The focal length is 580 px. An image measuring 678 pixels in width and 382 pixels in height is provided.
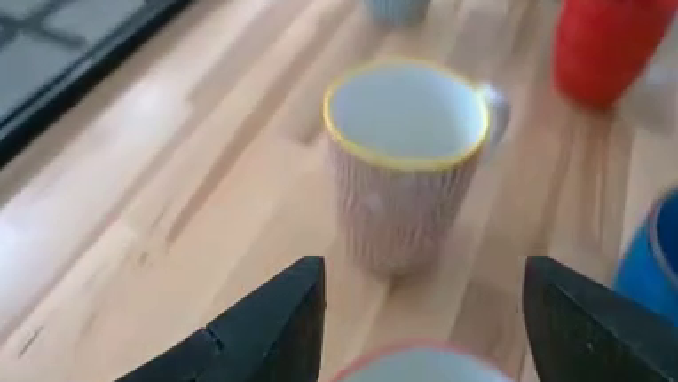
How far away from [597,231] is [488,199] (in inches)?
2.96

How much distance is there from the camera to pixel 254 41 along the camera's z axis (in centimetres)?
51.1

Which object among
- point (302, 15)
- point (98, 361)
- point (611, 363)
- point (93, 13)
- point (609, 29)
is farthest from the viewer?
point (93, 13)

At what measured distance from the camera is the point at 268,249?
0.365 meters

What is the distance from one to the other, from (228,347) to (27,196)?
37.2cm

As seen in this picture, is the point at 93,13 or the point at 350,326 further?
the point at 93,13

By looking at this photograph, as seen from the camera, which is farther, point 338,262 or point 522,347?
point 338,262

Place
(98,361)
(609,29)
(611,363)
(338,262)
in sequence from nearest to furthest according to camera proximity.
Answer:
(611,363), (98,361), (338,262), (609,29)

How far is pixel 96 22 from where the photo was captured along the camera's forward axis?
2.026 m

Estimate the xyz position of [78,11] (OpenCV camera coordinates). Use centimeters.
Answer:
(-90.9, -63.0, 206.8)

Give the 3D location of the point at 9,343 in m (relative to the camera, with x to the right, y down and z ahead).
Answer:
(-0.177, 0.082, 0.322)

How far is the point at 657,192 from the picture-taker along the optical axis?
39.9 cm

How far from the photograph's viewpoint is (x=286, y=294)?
0.087 metres

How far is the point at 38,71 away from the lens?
1829mm

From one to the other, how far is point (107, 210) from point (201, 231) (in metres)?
0.065

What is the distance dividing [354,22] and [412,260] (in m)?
0.282

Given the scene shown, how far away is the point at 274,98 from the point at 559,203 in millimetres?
231

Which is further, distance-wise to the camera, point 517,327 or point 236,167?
point 236,167

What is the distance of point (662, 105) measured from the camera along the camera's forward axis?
0.464m

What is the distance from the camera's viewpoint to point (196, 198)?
1.284 ft

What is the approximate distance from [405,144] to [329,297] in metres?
0.100

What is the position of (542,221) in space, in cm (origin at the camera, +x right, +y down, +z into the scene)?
(13.8, 2.1, 38.2)

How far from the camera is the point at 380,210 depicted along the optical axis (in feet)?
0.967
